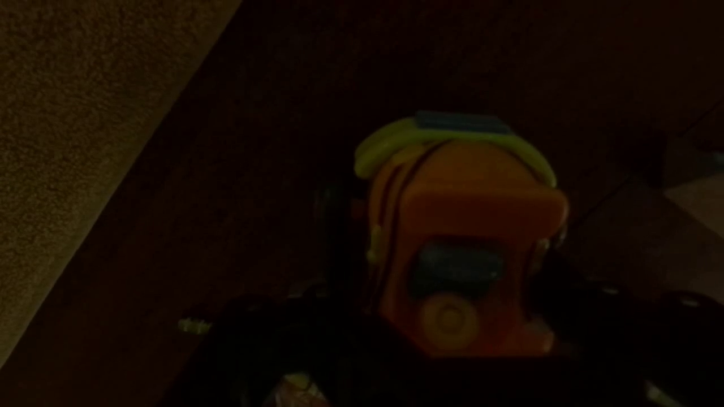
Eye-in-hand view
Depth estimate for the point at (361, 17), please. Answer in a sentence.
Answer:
Seen from the camera, the point at (361, 17) lies at a depth of 0.150 meters.
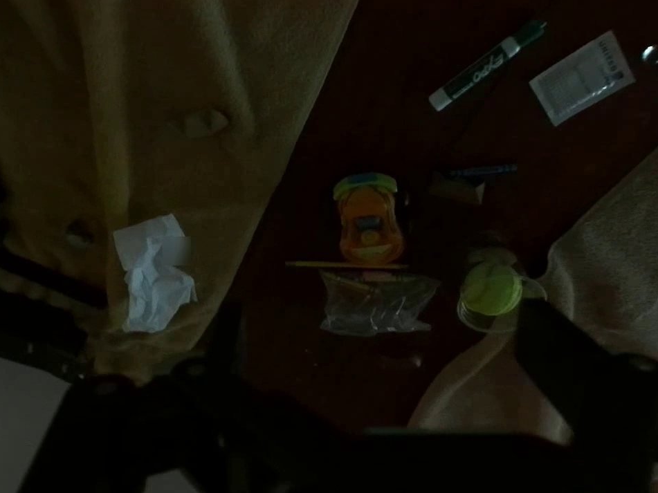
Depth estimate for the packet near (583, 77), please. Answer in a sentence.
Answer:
Seen from the camera, the packet near (583, 77) lies at a depth of 0.526 meters.
